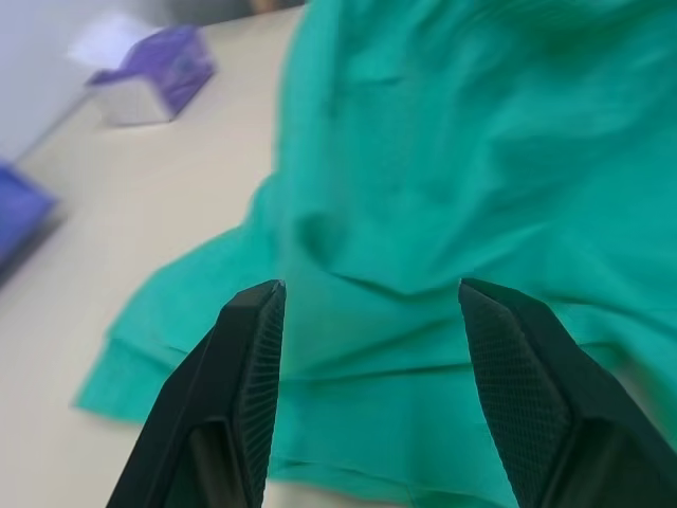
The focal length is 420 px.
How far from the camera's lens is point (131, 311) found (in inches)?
10.31

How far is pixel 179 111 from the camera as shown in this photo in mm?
483

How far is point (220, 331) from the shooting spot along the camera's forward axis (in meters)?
0.074

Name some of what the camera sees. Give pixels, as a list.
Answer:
- shorts (476, 137)

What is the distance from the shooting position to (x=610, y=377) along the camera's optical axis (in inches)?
2.45

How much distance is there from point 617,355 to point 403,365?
8.0 cm

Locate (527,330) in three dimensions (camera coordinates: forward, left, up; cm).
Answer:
(7.1, -3.2, -1.3)

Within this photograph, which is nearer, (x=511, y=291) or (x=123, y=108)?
(x=511, y=291)

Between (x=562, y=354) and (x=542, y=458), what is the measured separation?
1.7 centimetres

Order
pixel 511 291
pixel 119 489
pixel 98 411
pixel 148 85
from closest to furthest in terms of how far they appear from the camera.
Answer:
pixel 119 489 < pixel 511 291 < pixel 98 411 < pixel 148 85

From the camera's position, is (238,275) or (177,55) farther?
(177,55)

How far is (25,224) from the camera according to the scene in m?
0.378

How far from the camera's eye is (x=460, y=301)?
0.335 feet

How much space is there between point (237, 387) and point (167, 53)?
0.509m

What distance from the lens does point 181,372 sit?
69mm

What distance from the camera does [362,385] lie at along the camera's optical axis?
0.528 feet

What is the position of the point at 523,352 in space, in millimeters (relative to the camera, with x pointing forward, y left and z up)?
(70, -31, -16)

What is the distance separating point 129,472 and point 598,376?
69 millimetres
